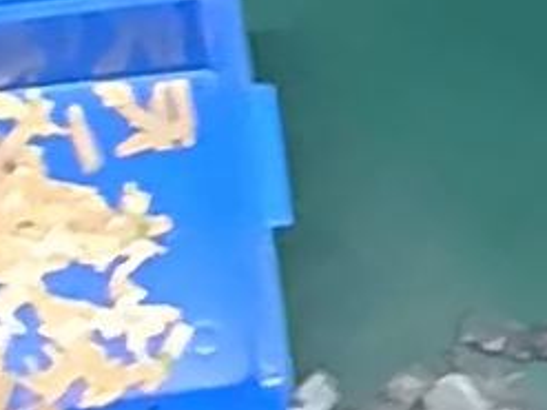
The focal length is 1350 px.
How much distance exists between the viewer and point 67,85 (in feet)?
1.37

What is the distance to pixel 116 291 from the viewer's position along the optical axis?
0.40 m

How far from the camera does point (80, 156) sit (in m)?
0.41

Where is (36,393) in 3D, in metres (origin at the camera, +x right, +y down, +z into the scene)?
(-0.068, 0.054, 0.392)

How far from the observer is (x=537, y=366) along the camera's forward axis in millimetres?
393

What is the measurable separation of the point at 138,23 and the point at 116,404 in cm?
11.5

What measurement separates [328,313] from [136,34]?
10.5 centimetres

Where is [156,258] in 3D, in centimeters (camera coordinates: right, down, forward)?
(-3.5, 1.6, 40.3)

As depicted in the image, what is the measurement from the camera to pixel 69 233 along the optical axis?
40.2cm

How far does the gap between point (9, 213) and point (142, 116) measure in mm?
49

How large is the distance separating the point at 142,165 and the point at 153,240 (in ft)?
0.08

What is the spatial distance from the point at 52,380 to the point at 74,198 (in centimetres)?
5.4

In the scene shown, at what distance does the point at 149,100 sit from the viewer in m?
0.41

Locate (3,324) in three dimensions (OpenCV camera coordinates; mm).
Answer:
(-78, 35, 398)

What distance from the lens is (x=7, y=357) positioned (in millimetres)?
395

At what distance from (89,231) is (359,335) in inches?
3.53

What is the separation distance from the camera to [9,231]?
40.3 centimetres

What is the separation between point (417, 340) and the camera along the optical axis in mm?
421
